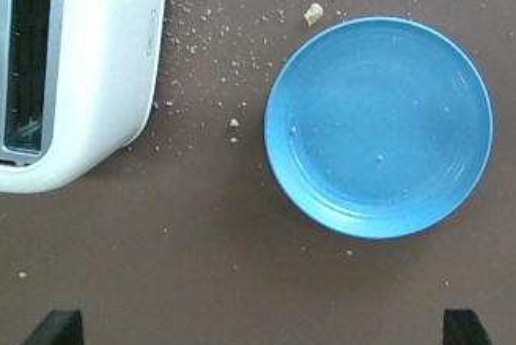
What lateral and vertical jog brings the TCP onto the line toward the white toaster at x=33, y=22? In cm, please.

17.3 centimetres to the left, then 8.7 centimetres up

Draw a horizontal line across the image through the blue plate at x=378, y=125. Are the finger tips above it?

no

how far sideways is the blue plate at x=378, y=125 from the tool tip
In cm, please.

7.6 centimetres to the right

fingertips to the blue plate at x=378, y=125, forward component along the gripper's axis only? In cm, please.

approx. 38.5 centimetres

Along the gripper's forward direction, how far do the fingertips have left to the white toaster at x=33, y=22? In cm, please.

approx. 25.4 centimetres

